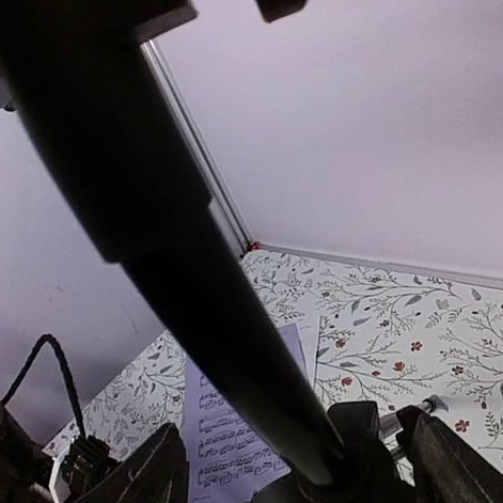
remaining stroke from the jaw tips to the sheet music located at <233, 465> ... 20.0 cm
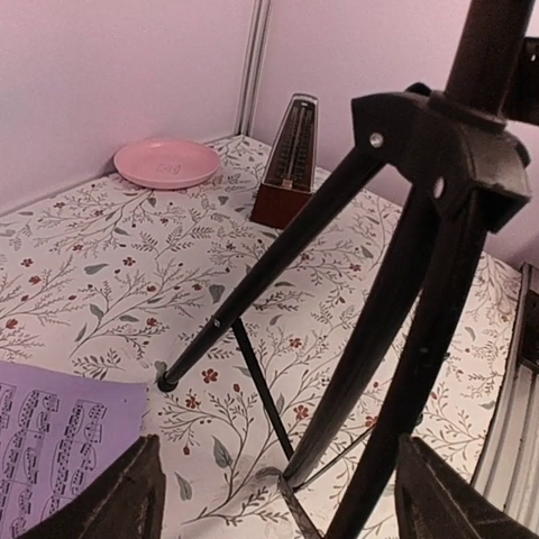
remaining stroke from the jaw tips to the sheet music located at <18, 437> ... 10.7 cm
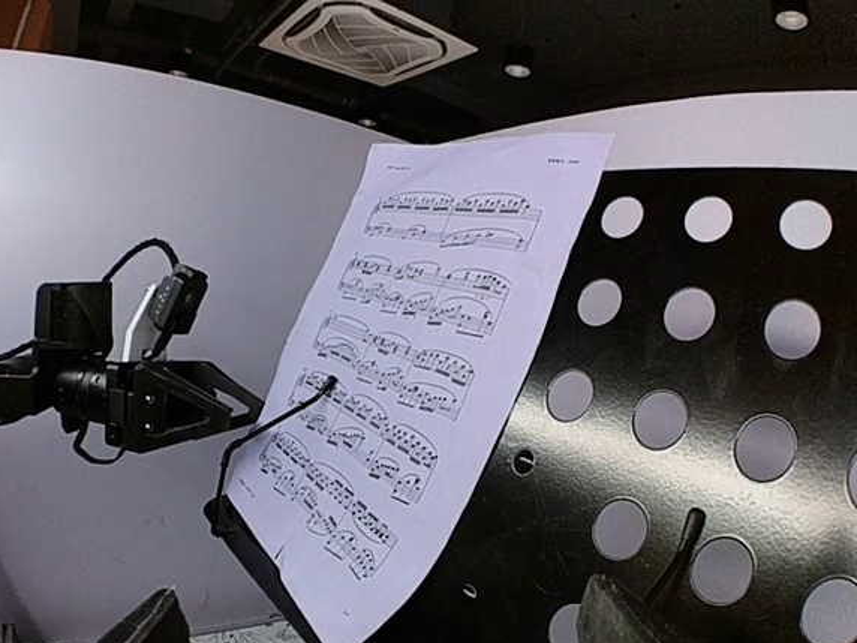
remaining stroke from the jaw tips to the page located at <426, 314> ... 21.0 cm
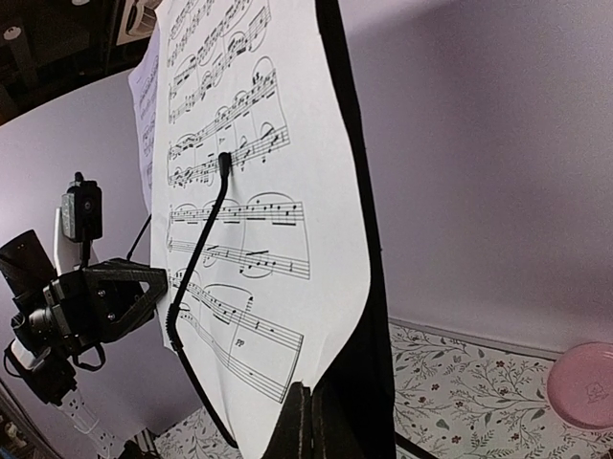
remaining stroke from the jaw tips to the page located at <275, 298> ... 3.5 cm
